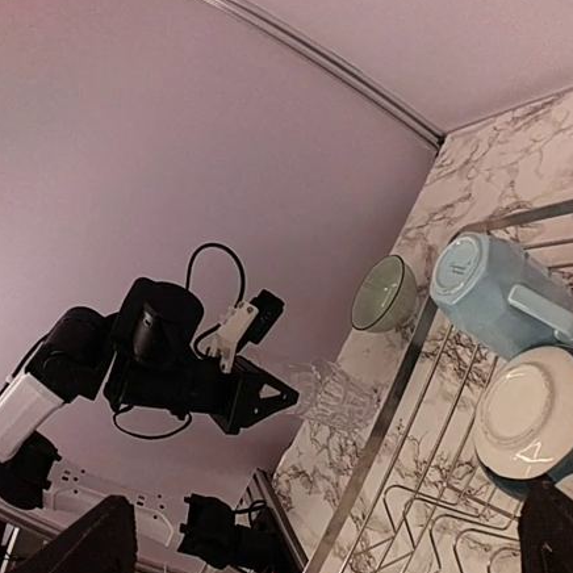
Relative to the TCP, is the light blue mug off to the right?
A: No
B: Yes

B

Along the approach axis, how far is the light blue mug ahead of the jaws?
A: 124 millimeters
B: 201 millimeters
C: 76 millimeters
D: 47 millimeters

B

